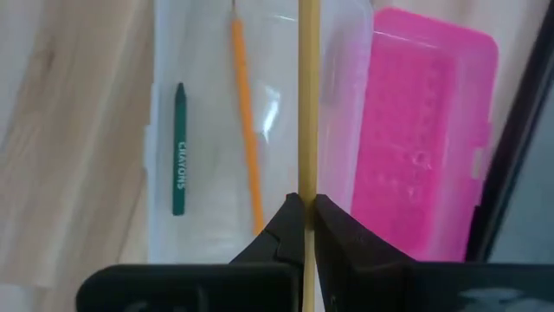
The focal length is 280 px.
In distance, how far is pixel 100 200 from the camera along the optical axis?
18.2 centimetres

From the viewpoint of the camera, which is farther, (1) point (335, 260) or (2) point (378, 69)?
(2) point (378, 69)

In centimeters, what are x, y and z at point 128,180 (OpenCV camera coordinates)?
(-9.9, 1.5, 18.6)

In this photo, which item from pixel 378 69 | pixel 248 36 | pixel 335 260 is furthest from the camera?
pixel 378 69

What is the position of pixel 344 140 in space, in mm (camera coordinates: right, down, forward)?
(52, -14, 218)

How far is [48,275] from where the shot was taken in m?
0.179

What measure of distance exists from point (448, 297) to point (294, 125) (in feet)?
0.609

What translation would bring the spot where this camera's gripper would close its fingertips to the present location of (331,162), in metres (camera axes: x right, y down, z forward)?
(0.032, -0.015, 0.115)

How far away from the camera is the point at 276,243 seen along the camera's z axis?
6.7 cm

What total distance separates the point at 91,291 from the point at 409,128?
0.862ft

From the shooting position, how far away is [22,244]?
0.563 feet

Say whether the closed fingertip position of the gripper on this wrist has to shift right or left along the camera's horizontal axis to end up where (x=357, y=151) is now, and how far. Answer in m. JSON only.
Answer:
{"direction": "right", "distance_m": 0.056}

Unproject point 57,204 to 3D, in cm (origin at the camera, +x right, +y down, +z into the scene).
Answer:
(-13.8, 2.9, 17.5)

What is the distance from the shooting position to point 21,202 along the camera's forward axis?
0.168 m

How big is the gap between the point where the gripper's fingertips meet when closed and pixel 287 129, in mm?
113

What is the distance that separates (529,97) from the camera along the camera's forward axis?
0.288 metres

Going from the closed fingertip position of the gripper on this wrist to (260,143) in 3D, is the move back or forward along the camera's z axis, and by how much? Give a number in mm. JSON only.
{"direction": "forward", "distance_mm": 100}

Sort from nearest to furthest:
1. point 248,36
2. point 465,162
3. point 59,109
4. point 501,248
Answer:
point 59,109
point 248,36
point 465,162
point 501,248

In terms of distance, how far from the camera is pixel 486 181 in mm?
298

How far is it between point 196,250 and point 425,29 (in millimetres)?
253

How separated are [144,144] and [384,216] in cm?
20.8

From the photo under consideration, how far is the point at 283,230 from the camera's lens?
0.245ft

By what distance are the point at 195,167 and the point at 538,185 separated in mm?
356

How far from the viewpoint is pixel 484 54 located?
0.795ft

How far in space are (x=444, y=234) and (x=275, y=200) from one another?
177 millimetres

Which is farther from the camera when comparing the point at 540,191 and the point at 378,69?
the point at 540,191

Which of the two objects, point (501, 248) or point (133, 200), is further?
point (501, 248)
